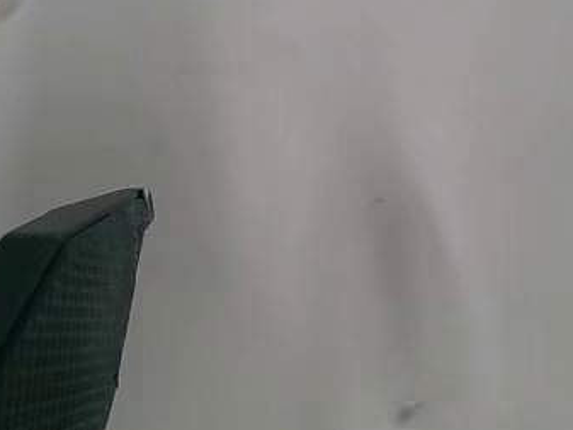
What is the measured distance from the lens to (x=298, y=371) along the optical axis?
0.154 meters

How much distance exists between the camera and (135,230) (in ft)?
0.339

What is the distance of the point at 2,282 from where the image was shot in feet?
0.231

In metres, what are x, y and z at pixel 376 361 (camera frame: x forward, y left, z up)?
(0.155, -0.021, -0.033)

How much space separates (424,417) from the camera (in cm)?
14.7

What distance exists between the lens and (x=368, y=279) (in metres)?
0.168

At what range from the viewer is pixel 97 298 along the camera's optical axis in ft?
0.278

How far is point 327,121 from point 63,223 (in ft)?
0.417

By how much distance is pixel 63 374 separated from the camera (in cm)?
7.5

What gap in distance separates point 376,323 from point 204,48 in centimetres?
11.4

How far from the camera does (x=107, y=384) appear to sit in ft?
0.295

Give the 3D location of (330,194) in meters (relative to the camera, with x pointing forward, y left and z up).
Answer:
(0.184, -0.012, 0.006)

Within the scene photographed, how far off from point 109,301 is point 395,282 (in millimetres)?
92

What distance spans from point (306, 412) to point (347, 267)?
0.124 feet

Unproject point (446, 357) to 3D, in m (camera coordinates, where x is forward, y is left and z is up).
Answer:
(0.154, -0.037, -0.033)

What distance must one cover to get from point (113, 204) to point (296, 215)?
0.088 metres

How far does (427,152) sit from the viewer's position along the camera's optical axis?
19.1 centimetres

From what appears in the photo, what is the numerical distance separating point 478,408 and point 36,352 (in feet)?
0.346
